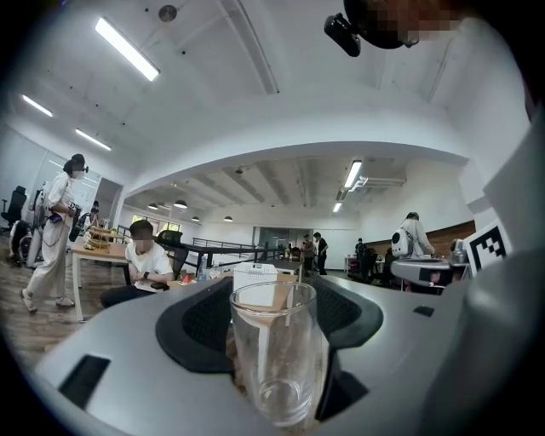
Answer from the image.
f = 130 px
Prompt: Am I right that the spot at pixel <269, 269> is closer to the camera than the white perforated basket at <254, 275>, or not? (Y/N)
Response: N

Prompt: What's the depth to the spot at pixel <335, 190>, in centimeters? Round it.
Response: 492 cm

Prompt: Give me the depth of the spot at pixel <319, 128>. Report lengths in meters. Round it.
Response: 1.21 m

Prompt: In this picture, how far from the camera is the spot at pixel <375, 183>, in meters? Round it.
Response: 2.74 m

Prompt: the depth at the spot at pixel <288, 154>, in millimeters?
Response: 1397 mm

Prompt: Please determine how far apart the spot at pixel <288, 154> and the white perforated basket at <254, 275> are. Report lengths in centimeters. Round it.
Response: 130 cm

